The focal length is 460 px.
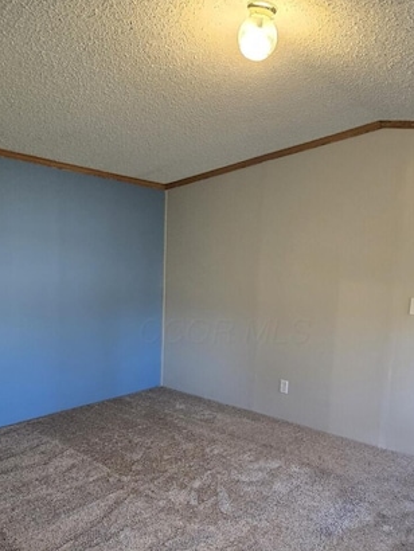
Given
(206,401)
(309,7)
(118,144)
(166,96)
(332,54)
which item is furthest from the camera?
(206,401)

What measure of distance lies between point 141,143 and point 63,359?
6.56ft

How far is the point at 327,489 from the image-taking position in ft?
9.16

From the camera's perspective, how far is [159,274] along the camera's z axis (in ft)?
16.6

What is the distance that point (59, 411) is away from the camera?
13.6 feet

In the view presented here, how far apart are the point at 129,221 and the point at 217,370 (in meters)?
1.72

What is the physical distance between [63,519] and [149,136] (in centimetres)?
266

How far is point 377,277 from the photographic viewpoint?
11.8 feet

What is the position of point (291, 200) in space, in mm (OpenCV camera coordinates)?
(735, -613, 4100)

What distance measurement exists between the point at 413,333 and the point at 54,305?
2.97 metres

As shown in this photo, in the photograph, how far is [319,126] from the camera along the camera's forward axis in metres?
3.61

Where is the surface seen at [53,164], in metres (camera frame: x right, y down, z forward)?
(-1.26, -0.87, 4.01)

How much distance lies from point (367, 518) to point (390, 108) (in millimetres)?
2593

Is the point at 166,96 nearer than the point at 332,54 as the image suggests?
No

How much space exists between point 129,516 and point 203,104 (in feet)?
8.39

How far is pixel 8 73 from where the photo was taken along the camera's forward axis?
8.59ft

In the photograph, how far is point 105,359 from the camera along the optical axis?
456cm

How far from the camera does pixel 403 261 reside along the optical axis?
11.3 ft

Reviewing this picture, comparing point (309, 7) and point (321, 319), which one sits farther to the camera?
point (321, 319)

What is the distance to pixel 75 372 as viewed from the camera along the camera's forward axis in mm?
4299

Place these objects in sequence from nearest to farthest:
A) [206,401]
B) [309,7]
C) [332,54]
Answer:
[309,7] → [332,54] → [206,401]

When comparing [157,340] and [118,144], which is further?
[157,340]

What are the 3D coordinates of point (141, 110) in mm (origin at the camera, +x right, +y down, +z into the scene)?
(-417, -1043, 3206)
